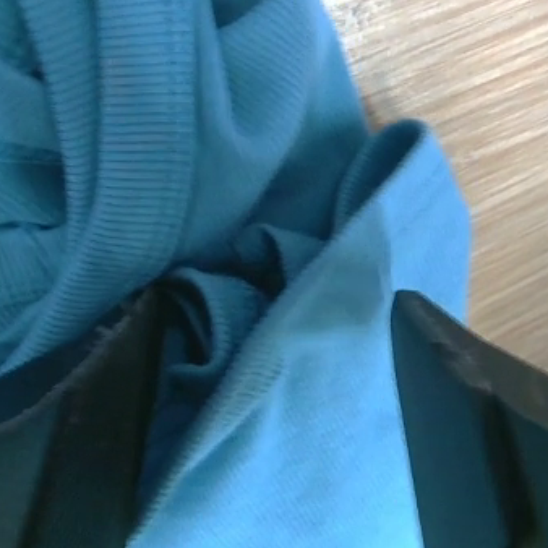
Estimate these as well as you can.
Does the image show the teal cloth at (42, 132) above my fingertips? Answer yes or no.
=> yes
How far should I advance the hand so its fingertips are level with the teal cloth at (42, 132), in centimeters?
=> approx. 0.9 centimeters
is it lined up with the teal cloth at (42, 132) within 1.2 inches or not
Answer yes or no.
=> no
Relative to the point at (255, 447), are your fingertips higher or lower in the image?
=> higher
